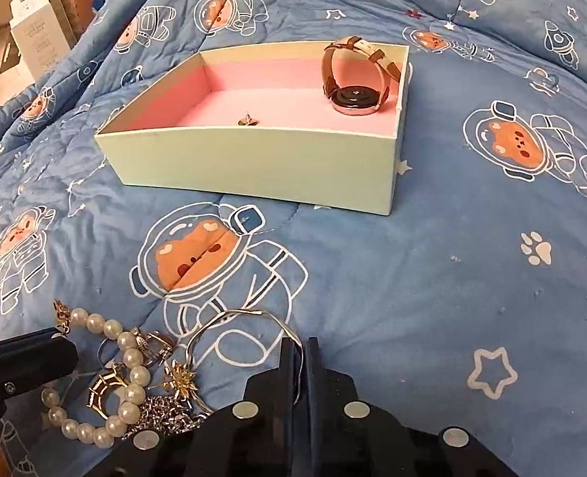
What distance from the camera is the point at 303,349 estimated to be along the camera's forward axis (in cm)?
12.0

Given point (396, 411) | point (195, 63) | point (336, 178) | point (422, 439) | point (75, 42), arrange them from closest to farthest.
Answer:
point (422, 439), point (396, 411), point (336, 178), point (195, 63), point (75, 42)

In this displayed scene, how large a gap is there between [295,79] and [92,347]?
0.26m

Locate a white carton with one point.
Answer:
(37,37)

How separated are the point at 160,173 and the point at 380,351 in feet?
0.56

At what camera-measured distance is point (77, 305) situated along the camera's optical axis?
0.15 m

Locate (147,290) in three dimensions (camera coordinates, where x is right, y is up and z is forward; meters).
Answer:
(-0.077, -0.026, 0.154)

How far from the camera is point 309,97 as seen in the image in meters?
0.26

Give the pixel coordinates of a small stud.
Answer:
(248, 121)

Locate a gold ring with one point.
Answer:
(105, 391)

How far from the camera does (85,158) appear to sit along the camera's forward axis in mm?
272

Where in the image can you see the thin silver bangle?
(233, 312)

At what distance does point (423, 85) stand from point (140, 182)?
237 mm

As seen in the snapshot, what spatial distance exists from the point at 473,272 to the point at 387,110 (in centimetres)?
15.5

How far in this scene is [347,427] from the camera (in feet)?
0.23

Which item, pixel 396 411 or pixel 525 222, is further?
pixel 525 222

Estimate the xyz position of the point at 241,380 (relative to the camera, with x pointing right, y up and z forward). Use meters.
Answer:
(-0.021, -0.056, 0.116)

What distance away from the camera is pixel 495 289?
122 millimetres

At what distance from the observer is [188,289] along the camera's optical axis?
152 mm

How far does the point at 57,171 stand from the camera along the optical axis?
0.27 metres

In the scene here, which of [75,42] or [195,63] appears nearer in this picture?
[195,63]
